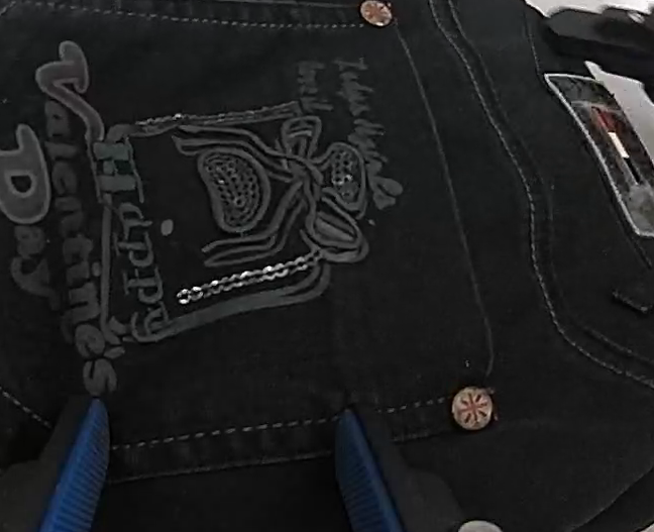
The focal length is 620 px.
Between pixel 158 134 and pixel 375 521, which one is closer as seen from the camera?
pixel 375 521

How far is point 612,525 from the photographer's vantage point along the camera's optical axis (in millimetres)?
150

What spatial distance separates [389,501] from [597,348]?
0.301 ft

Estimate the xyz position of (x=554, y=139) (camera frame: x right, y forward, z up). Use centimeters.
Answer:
(7.3, 18.5, 3.9)

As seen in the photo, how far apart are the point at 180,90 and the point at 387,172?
0.055 m

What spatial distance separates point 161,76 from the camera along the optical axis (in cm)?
13.9

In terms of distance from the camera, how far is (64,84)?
0.127 meters

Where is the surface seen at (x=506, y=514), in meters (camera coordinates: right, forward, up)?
(0.040, 0.123, -0.053)

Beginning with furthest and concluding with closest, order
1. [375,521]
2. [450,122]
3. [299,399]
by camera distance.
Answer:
[450,122] > [299,399] > [375,521]

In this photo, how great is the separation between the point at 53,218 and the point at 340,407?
0.229ft

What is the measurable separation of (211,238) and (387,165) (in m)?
0.051

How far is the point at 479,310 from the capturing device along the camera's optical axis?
0.487ft

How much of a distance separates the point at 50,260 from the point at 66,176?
0.019m

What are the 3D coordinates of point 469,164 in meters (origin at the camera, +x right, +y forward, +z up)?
(0.040, 0.167, 0.028)

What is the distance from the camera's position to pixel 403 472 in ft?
0.312

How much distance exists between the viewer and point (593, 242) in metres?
0.171

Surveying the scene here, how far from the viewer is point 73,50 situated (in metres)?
0.131

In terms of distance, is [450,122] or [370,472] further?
[450,122]

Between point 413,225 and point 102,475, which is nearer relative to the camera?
point 102,475

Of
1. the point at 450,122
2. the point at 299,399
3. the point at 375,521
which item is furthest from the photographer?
the point at 450,122

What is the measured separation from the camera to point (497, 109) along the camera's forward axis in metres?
0.180

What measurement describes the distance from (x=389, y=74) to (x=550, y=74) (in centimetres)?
7.4

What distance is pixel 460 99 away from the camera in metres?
0.176
